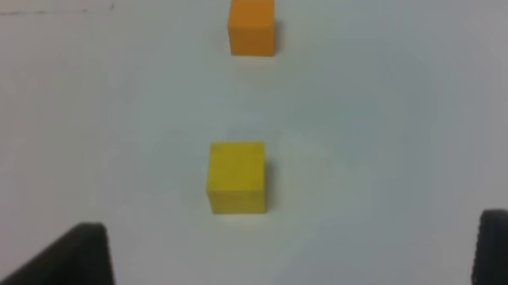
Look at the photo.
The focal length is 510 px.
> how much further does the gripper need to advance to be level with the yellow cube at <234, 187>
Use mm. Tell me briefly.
202mm more.
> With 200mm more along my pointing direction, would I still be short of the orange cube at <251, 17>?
Yep
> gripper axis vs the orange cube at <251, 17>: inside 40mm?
Yep
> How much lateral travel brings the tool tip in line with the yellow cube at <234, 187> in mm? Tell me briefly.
Roughly 21mm left.
